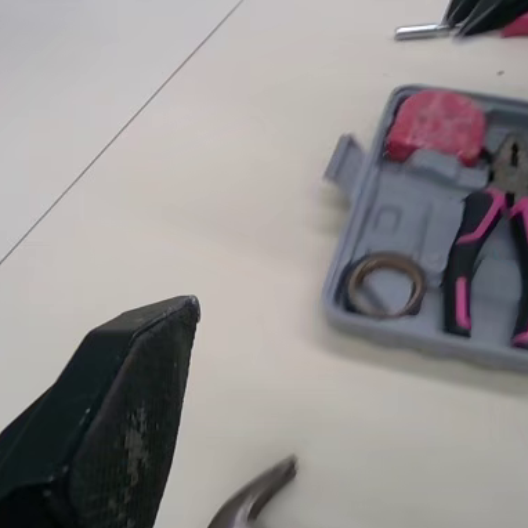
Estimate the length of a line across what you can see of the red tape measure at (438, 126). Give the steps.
Real size ≈ 5.8 cm
Endpoints: (393, 123), (485, 130)
Apparent size = √((485 − 393)² + (130 − 123)²) = 92 px
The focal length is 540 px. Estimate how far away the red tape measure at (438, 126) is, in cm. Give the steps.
Distance from the camera = focal length × real size / apparent size = 540 × 5.8 / 92 = 34.0 cm
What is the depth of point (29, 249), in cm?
31.8
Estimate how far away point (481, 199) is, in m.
0.306
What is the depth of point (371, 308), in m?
0.274
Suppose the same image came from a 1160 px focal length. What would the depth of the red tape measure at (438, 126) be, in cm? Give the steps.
Distance from the camera = focal length × real size / apparent size = 1160 × 5.8 / 92 = 73.1 cm
